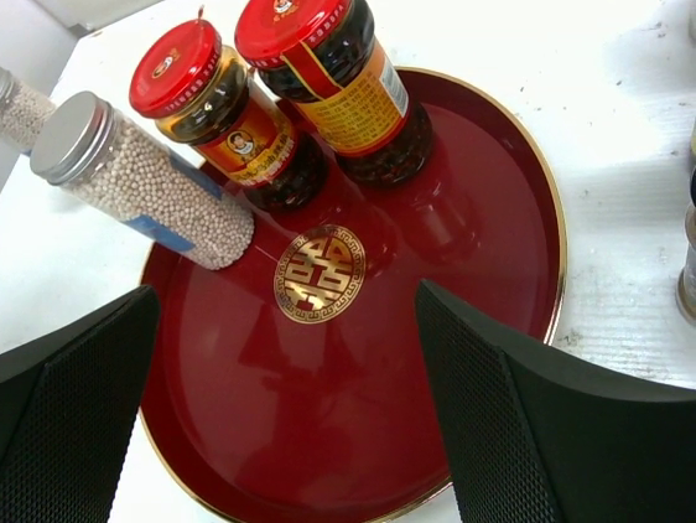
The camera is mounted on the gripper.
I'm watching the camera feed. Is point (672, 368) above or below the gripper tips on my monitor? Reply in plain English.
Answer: Point (672, 368) appears below the gripper tips in the image.
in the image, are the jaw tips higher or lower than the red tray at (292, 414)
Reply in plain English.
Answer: In the image, the jaw tips appear higher than the red tray at (292, 414).
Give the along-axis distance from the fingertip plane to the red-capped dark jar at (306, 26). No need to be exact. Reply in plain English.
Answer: 131 mm.
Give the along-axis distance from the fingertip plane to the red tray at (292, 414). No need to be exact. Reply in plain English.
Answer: 22 mm.
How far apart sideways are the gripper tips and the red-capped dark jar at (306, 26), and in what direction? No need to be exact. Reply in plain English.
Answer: It's 8 mm to the right.
